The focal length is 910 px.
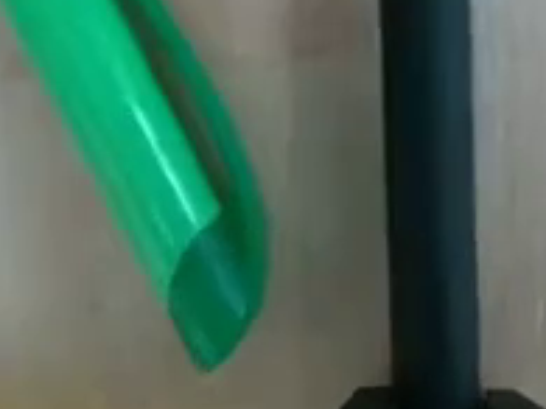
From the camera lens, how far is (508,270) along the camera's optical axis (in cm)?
10.1

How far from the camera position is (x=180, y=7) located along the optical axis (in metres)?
0.10

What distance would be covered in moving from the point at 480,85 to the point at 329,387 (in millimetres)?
38

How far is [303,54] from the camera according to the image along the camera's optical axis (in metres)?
0.10

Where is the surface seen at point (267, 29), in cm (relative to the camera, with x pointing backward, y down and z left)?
(-10.3, -1.9, 0.0)

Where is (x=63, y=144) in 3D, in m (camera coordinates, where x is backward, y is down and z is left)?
(-0.107, -0.007, 0.023)

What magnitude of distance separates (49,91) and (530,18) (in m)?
0.05

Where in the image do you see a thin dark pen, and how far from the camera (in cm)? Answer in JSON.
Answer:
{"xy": [432, 116], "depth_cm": 9.6}

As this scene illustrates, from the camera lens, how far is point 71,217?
0.11m

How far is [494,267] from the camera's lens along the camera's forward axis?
0.10 m

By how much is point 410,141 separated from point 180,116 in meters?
0.02

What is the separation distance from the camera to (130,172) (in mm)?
95

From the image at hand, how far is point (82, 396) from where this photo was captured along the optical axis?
4.28 inches

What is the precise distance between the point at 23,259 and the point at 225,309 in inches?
1.06

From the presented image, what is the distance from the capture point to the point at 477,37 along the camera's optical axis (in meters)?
0.10
